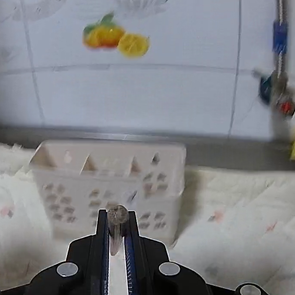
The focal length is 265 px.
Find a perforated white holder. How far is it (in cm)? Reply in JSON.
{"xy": [109, 187], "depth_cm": 30.9}
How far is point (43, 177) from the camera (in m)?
0.33
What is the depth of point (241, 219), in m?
0.39
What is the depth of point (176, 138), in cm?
41.7
